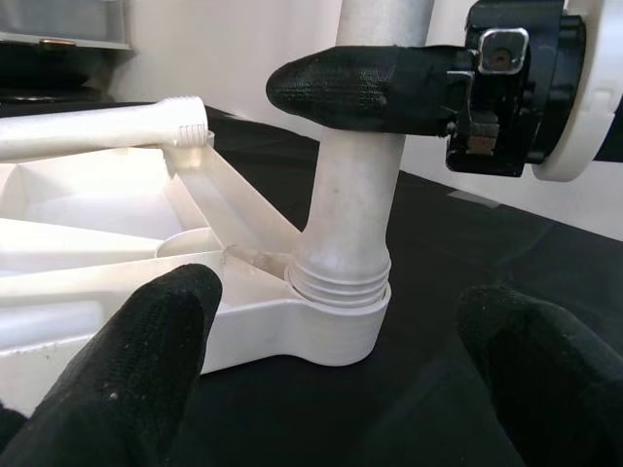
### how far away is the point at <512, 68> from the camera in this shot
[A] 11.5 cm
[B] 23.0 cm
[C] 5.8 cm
[A]

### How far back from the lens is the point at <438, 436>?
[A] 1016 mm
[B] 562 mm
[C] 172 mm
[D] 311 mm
[C]

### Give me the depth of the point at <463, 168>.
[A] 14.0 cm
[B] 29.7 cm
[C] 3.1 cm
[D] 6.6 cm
[A]

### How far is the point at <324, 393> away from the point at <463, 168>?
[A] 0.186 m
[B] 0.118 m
[B]

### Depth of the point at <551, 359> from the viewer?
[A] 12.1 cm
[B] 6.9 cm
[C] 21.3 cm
[B]

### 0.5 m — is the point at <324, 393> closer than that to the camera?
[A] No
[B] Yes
[B]

